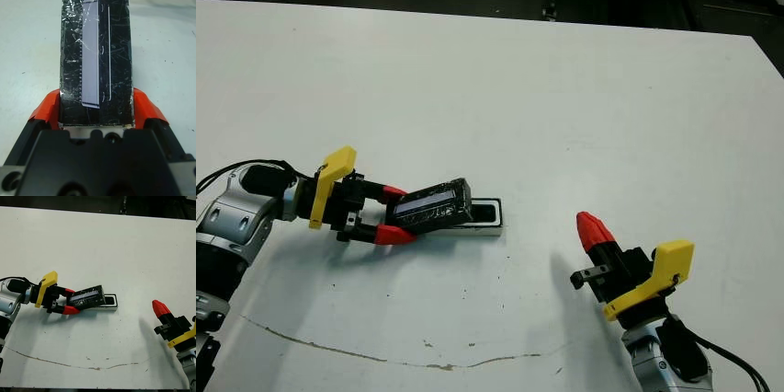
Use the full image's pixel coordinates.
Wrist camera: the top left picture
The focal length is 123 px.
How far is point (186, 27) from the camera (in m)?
0.217
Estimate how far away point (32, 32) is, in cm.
17.5
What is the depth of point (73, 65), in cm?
10.6
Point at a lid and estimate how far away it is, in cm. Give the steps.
Location: (95, 61)
Opposite edges: (60, 63), (131, 63)
Size in pixels = 131 - 60 = 71 px
Real size ≈ 6.1 cm
Distance from the camera = focal length * real size / size in pixels = 123 * 6.1 / 71 = 10.6 cm
